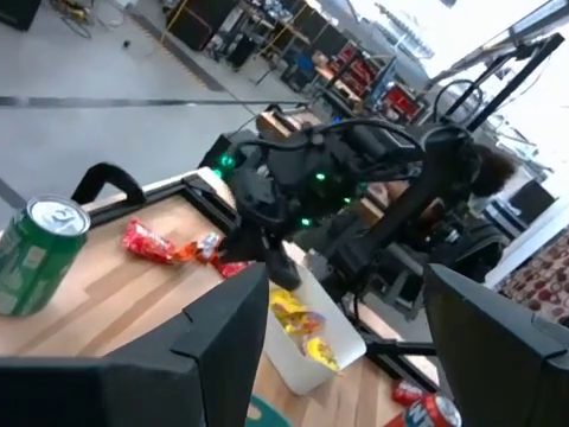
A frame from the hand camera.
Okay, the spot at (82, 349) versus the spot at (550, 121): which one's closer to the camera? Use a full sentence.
In the depth comparison of the spot at (82, 349) and the spot at (550, 121), the closer one is the spot at (82, 349).

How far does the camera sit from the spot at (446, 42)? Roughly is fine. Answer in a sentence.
The distance between the camera and the spot at (446, 42) comes out to 4.6 m.

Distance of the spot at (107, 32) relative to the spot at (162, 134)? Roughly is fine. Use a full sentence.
Taking depth into account, the spot at (162, 134) and the spot at (107, 32) are 1.7 m apart.

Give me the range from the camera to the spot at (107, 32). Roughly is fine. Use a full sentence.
The camera is separated from the spot at (107, 32) by 3.9 m.

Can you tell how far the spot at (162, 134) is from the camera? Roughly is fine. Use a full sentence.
The z-distance from the camera to the spot at (162, 134) is 3.1 m.

